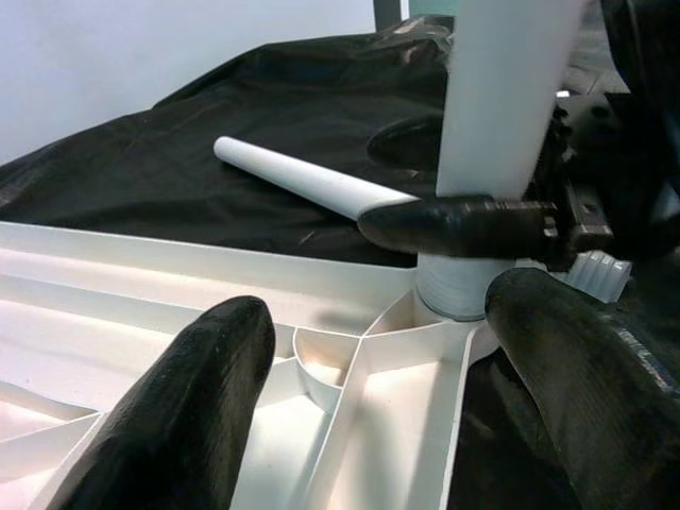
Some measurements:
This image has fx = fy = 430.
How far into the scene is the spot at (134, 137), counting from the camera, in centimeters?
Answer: approximately 46.4 centimeters
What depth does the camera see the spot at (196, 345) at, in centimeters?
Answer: approximately 7.2 centimeters
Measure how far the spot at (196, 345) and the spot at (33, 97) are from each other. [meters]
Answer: approximately 0.563 meters
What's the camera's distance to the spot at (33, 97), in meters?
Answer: approximately 0.484 meters
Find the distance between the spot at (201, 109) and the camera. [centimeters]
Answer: approximately 50.8 centimeters
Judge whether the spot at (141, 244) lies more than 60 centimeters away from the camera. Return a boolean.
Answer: false
